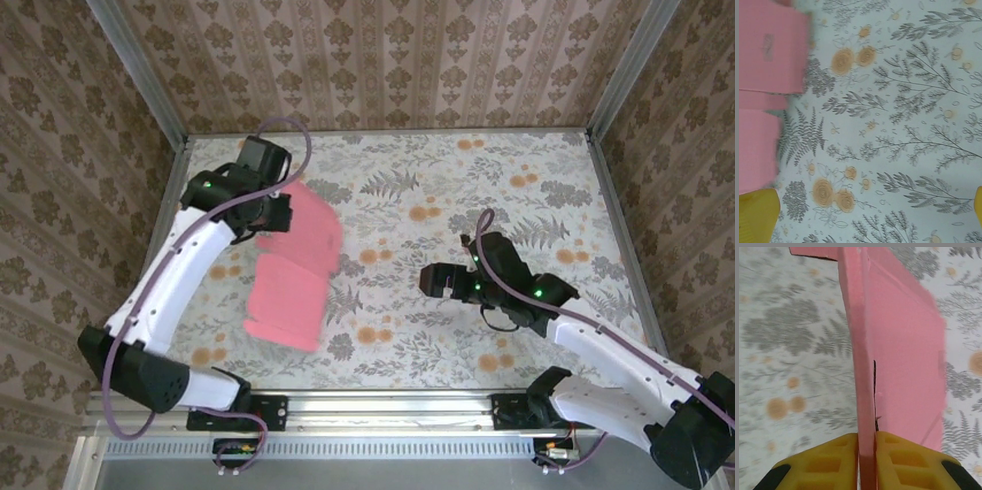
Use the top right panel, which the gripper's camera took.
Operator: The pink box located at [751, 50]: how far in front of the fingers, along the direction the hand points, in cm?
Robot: 22.2 cm
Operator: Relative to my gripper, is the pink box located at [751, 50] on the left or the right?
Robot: left
